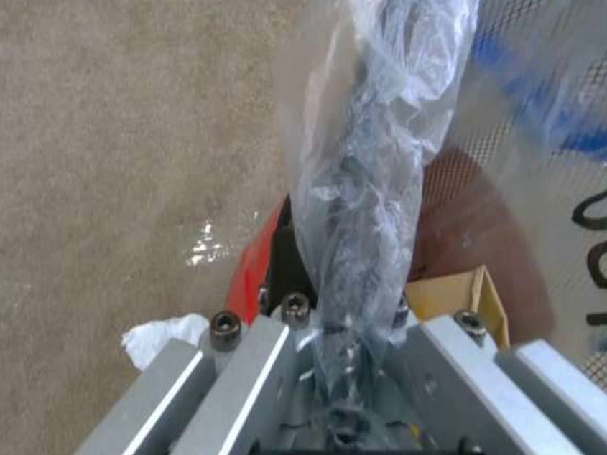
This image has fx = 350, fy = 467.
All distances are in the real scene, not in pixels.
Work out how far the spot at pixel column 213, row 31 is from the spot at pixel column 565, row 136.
48.2 centimetres

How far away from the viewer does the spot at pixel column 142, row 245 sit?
42.5 centimetres

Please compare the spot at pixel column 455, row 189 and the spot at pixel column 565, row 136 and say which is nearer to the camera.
the spot at pixel column 565, row 136

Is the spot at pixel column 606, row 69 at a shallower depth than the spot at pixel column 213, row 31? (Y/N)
Y

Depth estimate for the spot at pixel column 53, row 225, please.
40.1 centimetres

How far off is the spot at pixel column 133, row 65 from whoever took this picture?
48.1 centimetres

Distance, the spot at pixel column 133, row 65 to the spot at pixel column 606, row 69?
50.6 centimetres

